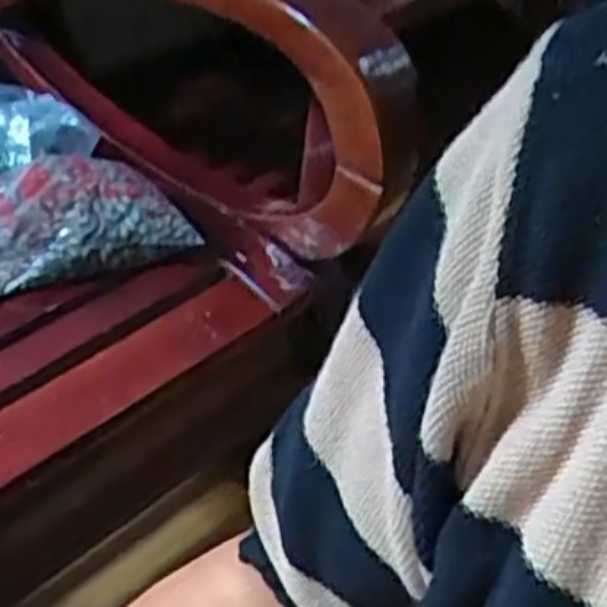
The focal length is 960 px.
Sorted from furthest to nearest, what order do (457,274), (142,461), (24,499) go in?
(142,461) → (24,499) → (457,274)

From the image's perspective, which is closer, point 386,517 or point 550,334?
point 550,334

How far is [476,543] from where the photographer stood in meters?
0.259

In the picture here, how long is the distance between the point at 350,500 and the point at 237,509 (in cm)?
68.5

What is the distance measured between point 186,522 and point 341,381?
27.17 inches

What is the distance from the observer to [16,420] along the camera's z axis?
688 mm

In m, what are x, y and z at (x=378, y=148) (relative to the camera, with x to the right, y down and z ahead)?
(0.056, -0.117, 0.727)

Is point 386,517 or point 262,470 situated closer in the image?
point 386,517

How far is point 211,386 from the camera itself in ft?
2.611

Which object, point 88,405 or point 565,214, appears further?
point 88,405

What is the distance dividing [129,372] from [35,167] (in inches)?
8.82

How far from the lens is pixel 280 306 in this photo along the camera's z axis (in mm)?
800

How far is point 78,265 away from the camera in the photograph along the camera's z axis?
2.561 feet

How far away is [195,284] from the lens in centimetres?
80.3

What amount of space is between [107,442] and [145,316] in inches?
4.24

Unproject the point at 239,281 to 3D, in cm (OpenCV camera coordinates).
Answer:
(-5.5, -1.9, 81.7)

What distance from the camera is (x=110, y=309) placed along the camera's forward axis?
0.768 m

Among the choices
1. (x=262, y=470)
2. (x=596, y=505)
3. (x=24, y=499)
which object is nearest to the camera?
(x=596, y=505)

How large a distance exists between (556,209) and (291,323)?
58.6cm

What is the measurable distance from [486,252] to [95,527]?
0.646 metres

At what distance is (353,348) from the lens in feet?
1.048

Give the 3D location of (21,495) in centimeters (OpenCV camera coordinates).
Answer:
(-19.9, 13.5, 67.1)

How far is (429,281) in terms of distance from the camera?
0.910 ft
